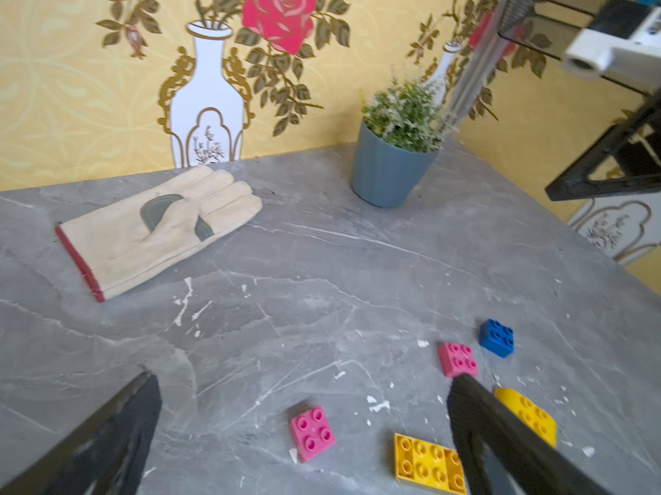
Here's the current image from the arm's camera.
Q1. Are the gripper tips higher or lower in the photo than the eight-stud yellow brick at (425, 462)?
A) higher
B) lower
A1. A) higher

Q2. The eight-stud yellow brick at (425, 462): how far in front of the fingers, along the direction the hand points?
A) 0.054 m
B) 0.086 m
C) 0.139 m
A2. B) 0.086 m

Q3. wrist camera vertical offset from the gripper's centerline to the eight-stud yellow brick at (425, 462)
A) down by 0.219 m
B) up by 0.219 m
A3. A) down by 0.219 m

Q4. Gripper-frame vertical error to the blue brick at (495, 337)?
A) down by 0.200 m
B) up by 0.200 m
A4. A) down by 0.200 m

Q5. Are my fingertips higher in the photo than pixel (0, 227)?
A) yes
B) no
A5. B) no

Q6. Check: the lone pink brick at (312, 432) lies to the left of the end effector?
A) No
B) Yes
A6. A) No

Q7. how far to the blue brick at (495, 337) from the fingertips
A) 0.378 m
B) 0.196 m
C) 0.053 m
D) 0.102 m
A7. A) 0.378 m

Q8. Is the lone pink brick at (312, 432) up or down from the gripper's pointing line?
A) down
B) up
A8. A) down

